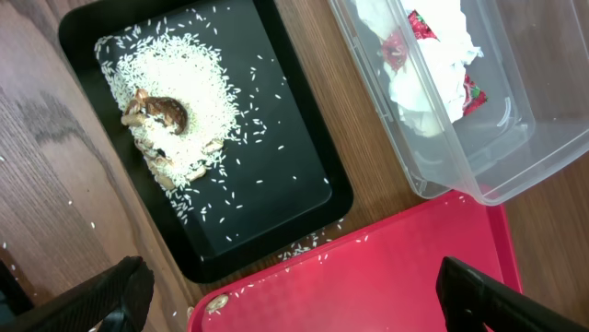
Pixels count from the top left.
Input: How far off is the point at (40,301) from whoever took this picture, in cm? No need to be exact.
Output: 30
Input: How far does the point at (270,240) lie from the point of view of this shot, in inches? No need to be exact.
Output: 13
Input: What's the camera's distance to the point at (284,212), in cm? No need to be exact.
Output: 34
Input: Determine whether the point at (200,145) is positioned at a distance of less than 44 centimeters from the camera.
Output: yep
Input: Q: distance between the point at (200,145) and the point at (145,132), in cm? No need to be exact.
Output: 5
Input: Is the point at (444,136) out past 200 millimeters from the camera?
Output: yep
